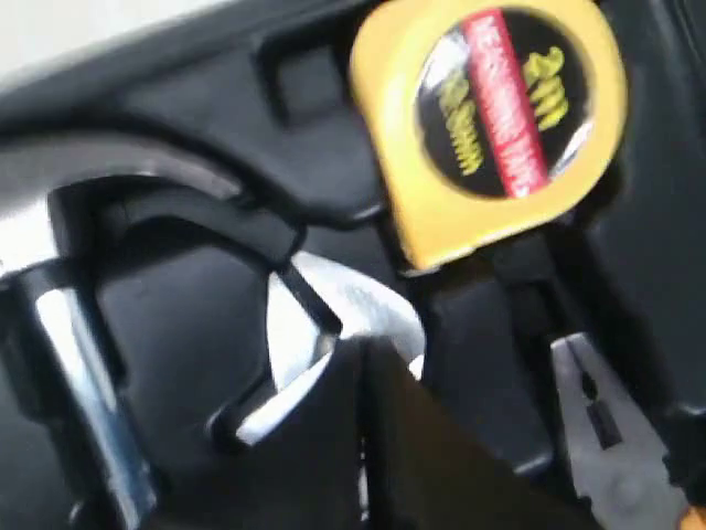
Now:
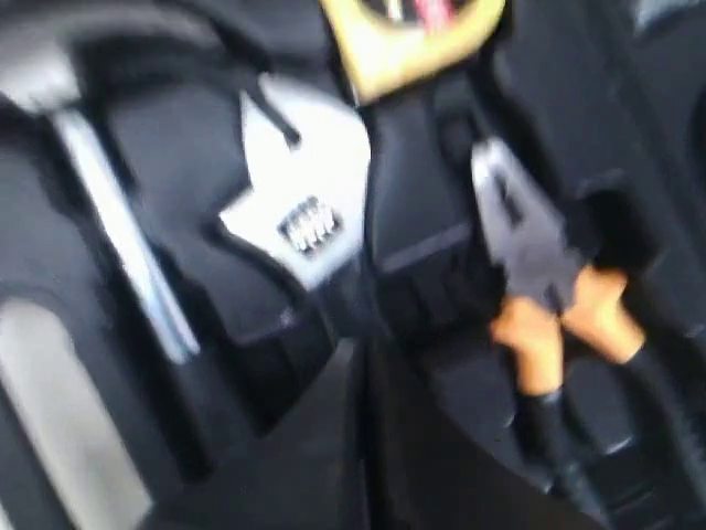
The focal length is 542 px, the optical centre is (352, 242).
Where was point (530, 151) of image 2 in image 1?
[627, 348]
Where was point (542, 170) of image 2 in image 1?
[642, 374]
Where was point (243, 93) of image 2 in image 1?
[267, 259]
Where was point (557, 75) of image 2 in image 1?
[665, 255]
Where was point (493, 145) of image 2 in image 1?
[581, 337]
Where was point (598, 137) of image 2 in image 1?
out of view
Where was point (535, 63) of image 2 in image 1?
[638, 239]
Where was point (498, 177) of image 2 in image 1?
[586, 379]
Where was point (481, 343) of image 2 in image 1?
out of view
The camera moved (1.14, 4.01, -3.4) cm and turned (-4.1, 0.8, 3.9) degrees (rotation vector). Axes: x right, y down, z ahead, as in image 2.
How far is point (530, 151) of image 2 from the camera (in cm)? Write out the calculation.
Match in image 1: (627, 348)
Lens distortion: small
Without the rotation = (627, 348) rotated by (4.1, -0.8, -3.9) degrees = (620, 289)
Shift in y = 289 − 151 = 138 px
Pixels from centre = 289 − 242 = 47 px
Depth = (focal length × move down − pixels from centre × move ahead) ÷ shift = (542 × 4.01 − 47 × (-3.4)) ÷ 138 = (2173.42 − (-159.8)) ÷ 138 = 2333.22 ÷ 138 = 16.9 cm
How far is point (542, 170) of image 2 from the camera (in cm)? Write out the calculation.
Match in image 1: (642, 374)
Lens distortion: small
Without the rotation = (642, 374) rotated by (4.1, -0.8, -3.9) degrees = (635, 314)
Shift in y = 314 − 170 = 144 px
Pixels from centre = 314 − 242 = 72 px
Depth = (focal length × move down − pixels from centre × move ahead) ÷ shift = (542 × 4.01 − 72 × (-3.4)) ÷ 144 = (2173.42 − (-244.8)) ÷ 144 = 2418.22 ÷ 144 = 16.8 cm
